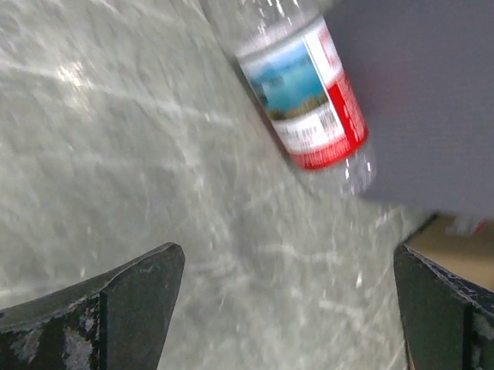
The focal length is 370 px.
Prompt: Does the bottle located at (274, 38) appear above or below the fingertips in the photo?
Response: above

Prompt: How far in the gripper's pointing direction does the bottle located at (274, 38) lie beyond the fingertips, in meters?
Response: 0.134 m

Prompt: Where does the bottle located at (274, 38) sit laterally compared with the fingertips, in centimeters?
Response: 1.2 cm to the left

